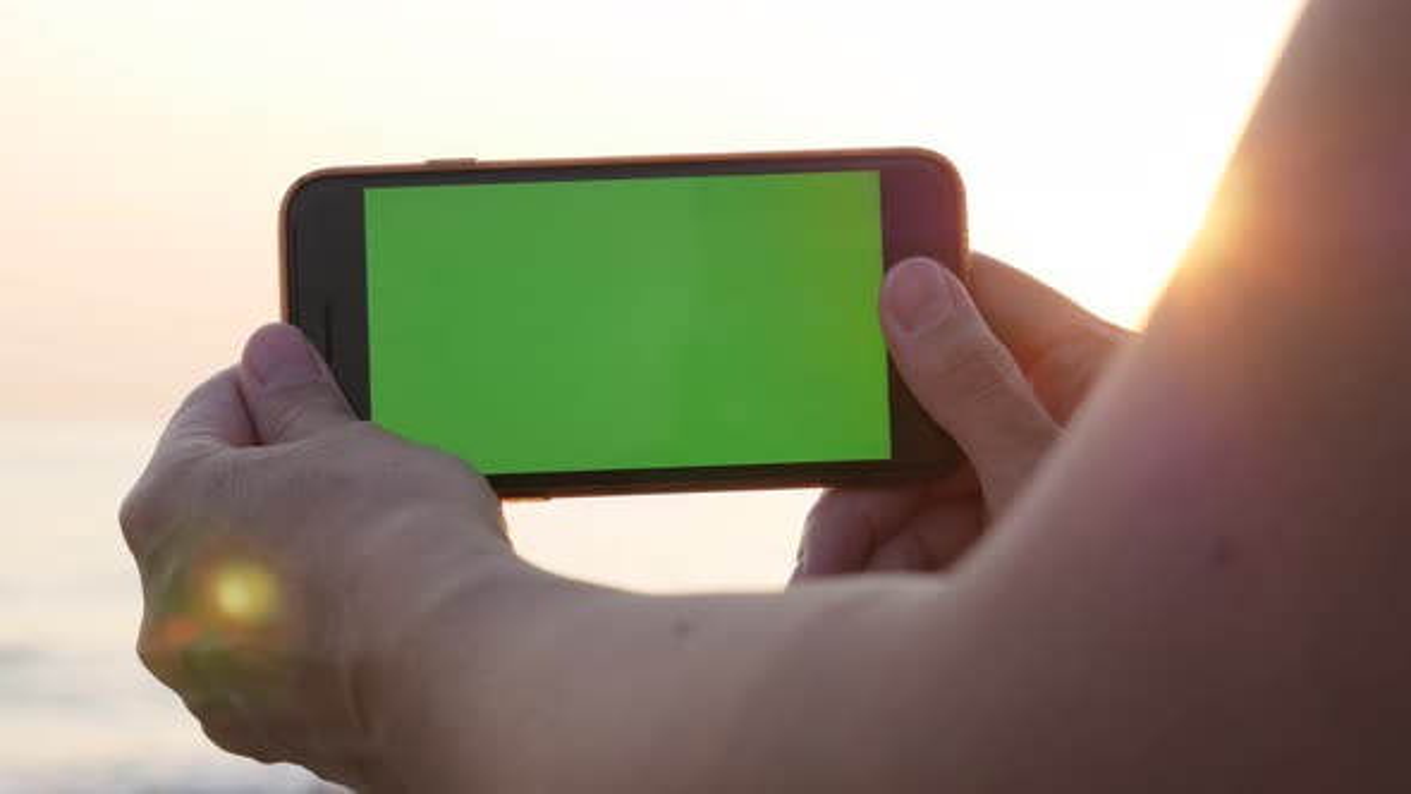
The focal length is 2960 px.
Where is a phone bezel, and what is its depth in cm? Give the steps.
Location: (347, 312)
Opposite edges: (281, 264), (964, 278)
Span in the image = sqrt((964 - 281)^2 + (278 - 264)^2) = 683 px
True span: about 14.0 cm
Depth = focal length * true span / span in the image = 2960 * 14.0 / 683 = 60.7 cm
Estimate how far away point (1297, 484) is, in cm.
34.5
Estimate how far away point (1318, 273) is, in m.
0.345
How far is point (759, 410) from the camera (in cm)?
60.8
